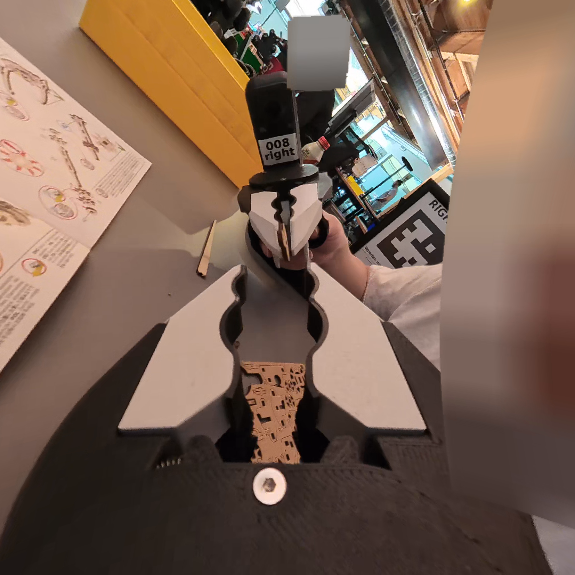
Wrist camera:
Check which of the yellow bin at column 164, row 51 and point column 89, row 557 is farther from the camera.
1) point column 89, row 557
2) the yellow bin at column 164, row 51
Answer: 2) the yellow bin at column 164, row 51
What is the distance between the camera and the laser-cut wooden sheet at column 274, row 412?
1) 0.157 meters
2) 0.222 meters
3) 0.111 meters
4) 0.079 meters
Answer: 2) 0.222 meters
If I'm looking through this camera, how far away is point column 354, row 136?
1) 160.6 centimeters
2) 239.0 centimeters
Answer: 2) 239.0 centimeters
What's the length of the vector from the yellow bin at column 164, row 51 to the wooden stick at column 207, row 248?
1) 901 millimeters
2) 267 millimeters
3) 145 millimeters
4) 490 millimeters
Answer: 2) 267 millimeters
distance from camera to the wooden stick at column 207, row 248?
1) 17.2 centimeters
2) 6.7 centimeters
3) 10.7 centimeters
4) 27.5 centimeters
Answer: 4) 27.5 centimeters
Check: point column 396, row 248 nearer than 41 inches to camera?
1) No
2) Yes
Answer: 2) Yes
